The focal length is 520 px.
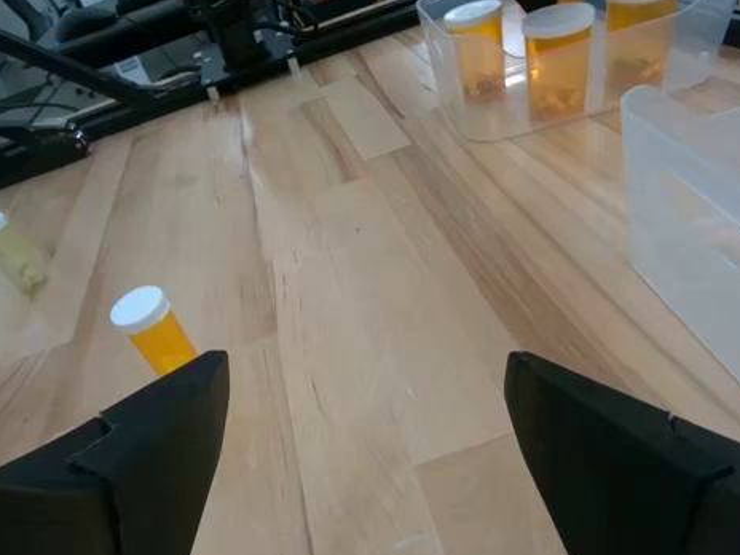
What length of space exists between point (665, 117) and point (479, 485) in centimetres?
17.7

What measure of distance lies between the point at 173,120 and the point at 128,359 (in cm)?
42.3

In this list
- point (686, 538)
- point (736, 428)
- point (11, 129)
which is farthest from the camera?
point (11, 129)

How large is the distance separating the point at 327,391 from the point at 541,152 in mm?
230

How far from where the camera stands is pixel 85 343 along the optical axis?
32.1 centimetres

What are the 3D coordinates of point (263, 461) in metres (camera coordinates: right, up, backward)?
(-0.047, -0.081, -0.225)

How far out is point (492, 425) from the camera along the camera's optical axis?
0.710 ft

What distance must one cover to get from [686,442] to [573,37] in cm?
33.5

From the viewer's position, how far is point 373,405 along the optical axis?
0.773 ft

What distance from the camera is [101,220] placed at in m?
0.46

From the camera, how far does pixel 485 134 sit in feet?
1.29

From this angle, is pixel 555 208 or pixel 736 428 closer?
pixel 736 428

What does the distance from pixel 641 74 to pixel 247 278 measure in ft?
0.99

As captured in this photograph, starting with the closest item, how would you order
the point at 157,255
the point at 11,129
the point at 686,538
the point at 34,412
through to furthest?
1. the point at 686,538
2. the point at 34,412
3. the point at 157,255
4. the point at 11,129

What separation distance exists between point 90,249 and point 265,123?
0.728ft

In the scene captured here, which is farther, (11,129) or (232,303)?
(11,129)

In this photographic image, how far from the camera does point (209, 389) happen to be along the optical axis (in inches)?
3.50

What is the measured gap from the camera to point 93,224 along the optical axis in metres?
0.46

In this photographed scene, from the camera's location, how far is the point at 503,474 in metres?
0.20

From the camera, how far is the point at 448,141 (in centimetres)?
41.2

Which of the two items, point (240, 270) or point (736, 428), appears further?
point (240, 270)

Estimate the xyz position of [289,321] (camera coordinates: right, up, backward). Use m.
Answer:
(-0.046, -0.025, -0.293)

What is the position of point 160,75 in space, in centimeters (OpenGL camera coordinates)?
(-29.5, 28.4, -70.8)
